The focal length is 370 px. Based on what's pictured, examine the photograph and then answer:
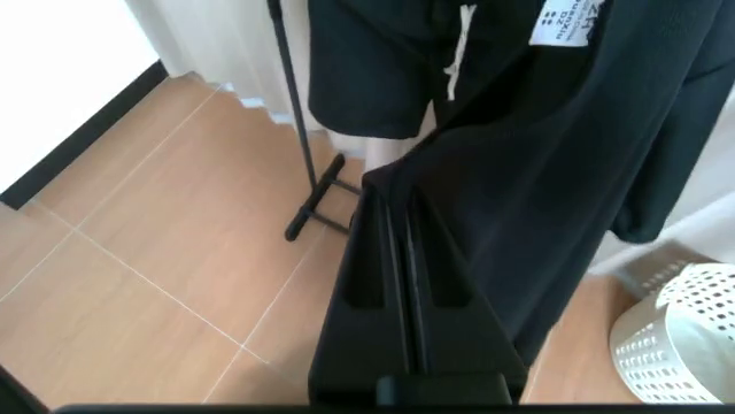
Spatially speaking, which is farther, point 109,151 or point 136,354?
point 109,151

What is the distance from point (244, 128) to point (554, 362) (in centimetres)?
149.8

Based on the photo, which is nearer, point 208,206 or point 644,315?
point 644,315

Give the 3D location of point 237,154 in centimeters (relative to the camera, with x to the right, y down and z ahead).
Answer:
(-55.3, -22.1, 160.9)

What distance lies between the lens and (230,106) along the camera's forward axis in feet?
5.740

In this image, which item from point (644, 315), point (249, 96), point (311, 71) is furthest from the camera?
point (249, 96)

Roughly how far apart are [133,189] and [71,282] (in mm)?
403

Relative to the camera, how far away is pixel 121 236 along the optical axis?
1415 millimetres

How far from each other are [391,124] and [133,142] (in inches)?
54.49

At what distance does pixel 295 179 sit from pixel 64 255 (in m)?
0.890

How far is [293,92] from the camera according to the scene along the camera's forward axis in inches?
39.72

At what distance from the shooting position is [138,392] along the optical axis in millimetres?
1161

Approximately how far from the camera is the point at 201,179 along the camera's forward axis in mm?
1540

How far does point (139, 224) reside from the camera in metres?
1.439

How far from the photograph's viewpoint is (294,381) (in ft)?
3.858

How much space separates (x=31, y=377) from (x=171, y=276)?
0.489 meters

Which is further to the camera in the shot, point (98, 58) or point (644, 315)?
point (98, 58)

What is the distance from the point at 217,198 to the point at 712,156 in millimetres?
1498

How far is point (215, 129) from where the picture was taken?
1678mm

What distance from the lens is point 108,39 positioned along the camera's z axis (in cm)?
148.5

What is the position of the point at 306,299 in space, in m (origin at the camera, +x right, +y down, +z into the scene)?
(-0.209, 0.319, 1.296)

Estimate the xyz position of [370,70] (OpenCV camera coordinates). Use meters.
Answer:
(0.006, -0.228, 0.636)

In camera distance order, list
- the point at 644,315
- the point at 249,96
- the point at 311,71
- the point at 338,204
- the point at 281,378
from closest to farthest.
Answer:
the point at 311,71
the point at 644,315
the point at 281,378
the point at 338,204
the point at 249,96
